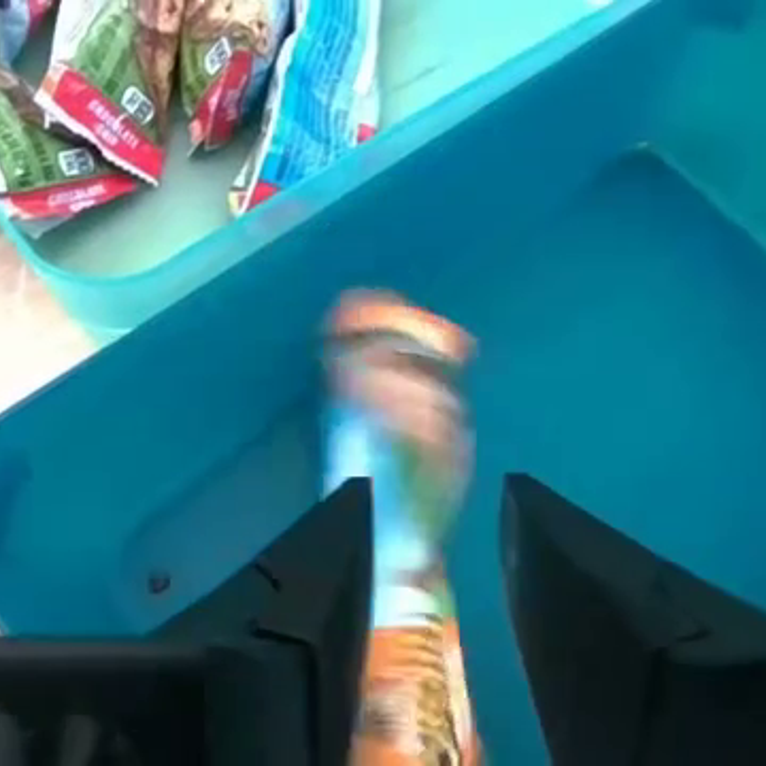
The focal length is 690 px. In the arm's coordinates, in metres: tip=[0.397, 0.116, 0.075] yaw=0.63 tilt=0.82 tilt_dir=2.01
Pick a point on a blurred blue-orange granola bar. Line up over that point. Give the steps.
Blurred blue-orange granola bar: at (392, 460)
Going straight down, the gripper lands at: (390, 564)
Gap right in the image ~ 0.002 m
Gap up in the image ~ 0.025 m
Image right, in the arm's axes = (cos(yaw), sin(yaw)) = (cos(0.63), sin(0.63)) = (0.808, 0.589)
Image up, in the arm's axes = (-sin(yaw), cos(yaw)) = (-0.589, 0.808)
Move = gap right * image right + gap up * image up = 0.002 * (0.808, 0.589) + 0.025 * (-0.589, 0.808) = (-0.013, 0.021) m
New position = tip + move = (0.397, 0.116) + (-0.013, 0.021) = (0.384, 0.137) m
Length of the move = sqrt((-0.013)**2 + 0.021**2) = 0.025 m
Lined up already (within 0.02 m)? 0.025 >= 0.02, so no
